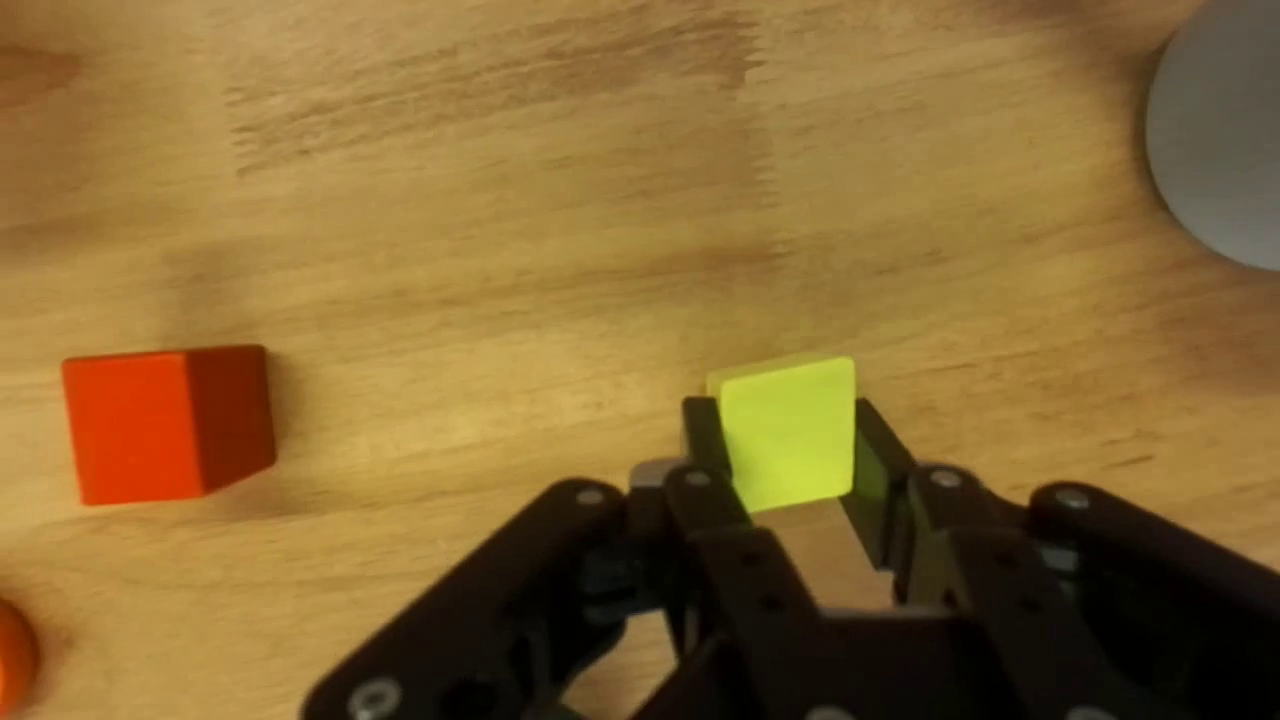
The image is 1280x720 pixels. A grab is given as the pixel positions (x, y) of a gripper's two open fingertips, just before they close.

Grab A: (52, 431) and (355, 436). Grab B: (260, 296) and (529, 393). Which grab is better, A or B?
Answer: A

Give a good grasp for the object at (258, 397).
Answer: [[185, 301], [213, 520]]

